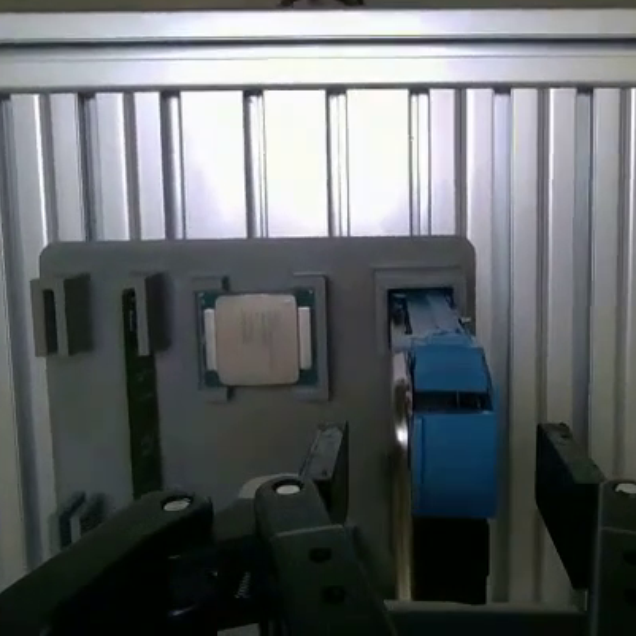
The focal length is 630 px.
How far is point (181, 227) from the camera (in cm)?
30.3
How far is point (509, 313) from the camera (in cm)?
30.9
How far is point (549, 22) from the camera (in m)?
0.29
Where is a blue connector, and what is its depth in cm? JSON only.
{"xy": [452, 460], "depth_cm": 15.1}
